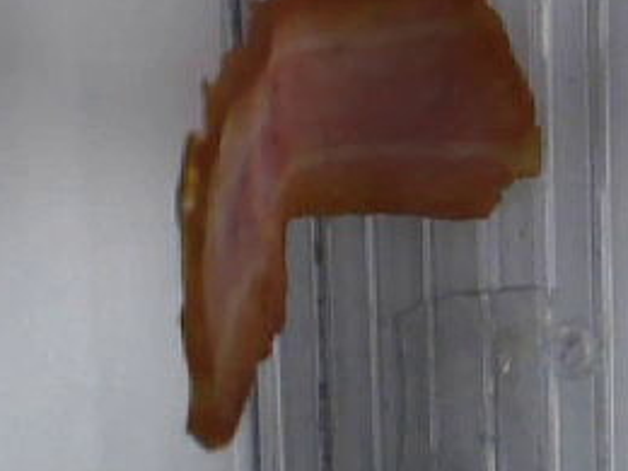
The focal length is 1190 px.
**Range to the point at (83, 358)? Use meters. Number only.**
0.235

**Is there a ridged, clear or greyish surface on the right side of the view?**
Yes, there is a ridged, clear or greyish surface on the right.

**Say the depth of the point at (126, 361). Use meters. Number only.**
0.236

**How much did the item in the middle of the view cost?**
Can't tell from the photo

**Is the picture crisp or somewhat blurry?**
Somewhat blurry

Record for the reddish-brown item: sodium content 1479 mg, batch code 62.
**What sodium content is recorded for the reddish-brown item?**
1479 mg

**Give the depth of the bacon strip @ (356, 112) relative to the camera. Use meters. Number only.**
0.225

